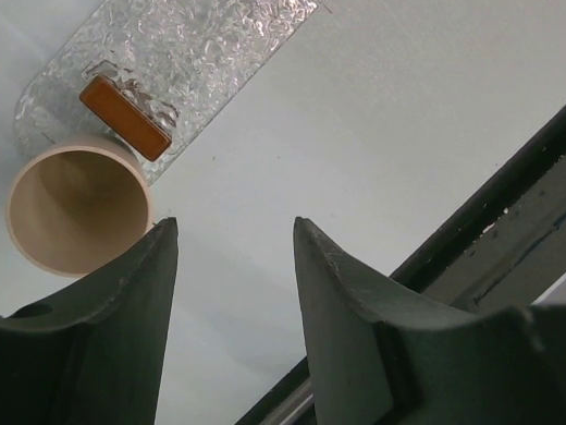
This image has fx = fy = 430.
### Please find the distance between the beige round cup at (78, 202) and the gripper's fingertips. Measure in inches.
Around 8.0 in

